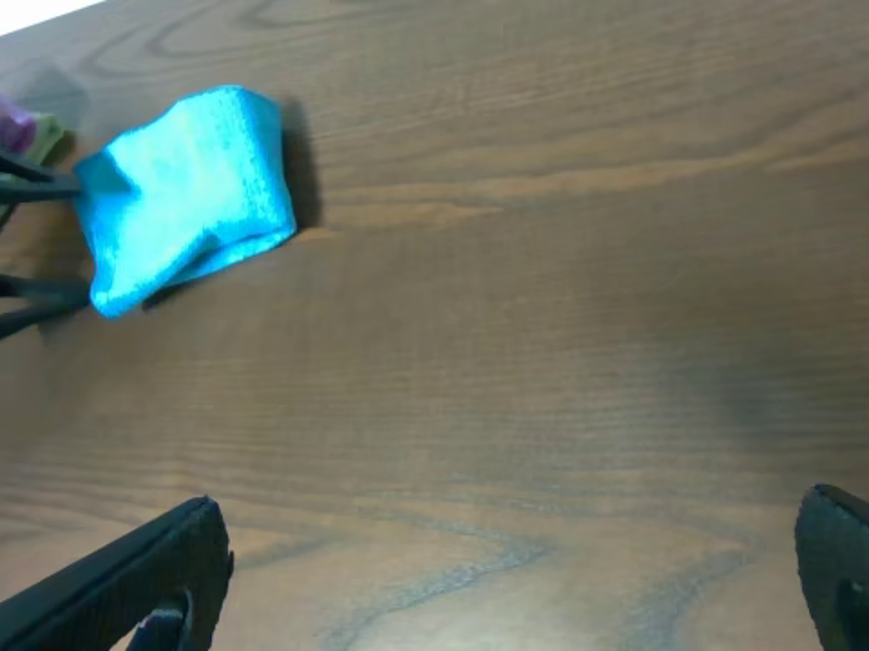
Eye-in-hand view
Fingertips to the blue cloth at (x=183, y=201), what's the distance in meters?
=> 0.354 meters.
